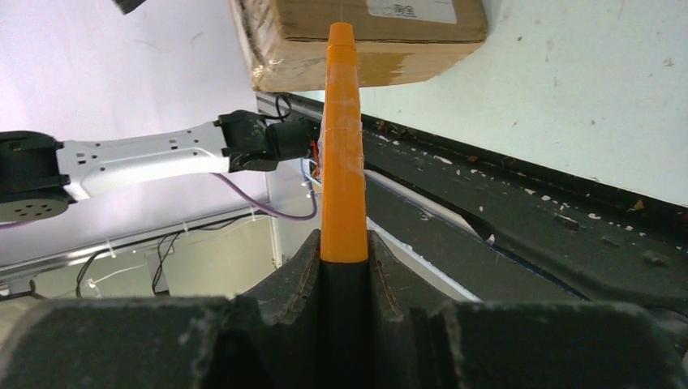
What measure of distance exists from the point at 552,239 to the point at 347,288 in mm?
211

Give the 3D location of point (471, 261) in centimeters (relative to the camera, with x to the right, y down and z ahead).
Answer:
(11.6, 6.2, 32.5)

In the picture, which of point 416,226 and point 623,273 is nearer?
point 623,273

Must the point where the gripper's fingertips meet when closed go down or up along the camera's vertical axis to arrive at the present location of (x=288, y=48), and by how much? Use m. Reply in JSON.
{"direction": "up", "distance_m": 0.103}

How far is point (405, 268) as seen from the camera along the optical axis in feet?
0.33

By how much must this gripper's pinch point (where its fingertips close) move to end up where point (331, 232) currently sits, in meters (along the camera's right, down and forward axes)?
(-0.004, -0.006, -0.040)

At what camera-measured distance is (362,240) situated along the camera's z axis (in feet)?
0.36

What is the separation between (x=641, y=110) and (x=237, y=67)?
30.09 inches

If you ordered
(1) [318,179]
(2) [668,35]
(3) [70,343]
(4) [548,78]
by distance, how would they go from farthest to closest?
(1) [318,179] → (4) [548,78] → (2) [668,35] → (3) [70,343]

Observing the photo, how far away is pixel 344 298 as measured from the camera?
10.1 centimetres

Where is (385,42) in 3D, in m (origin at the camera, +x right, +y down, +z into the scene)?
(0.025, -0.100, 0.229)

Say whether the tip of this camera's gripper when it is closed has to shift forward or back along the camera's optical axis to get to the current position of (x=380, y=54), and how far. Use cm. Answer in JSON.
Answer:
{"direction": "forward", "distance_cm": 9.6}

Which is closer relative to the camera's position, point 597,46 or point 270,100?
point 597,46

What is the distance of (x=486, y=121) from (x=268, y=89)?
17.4 centimetres

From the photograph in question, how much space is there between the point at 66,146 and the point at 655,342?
536 mm

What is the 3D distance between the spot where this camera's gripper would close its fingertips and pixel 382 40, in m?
0.14

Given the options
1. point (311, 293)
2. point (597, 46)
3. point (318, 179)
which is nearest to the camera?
point (311, 293)

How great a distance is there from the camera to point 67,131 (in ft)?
2.20

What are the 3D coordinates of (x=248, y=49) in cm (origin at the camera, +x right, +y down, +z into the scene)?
(-6.6, -9.8, 23.4)

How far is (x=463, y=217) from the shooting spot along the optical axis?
1.072ft

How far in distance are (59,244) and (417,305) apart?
0.91m

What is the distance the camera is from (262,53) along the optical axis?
21.4 cm

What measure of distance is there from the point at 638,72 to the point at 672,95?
0.067 feet

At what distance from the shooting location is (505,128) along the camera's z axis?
27.0 cm

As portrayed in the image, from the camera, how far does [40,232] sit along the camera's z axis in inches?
27.77

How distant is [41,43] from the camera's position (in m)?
0.61

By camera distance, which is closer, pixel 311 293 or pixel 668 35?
pixel 311 293
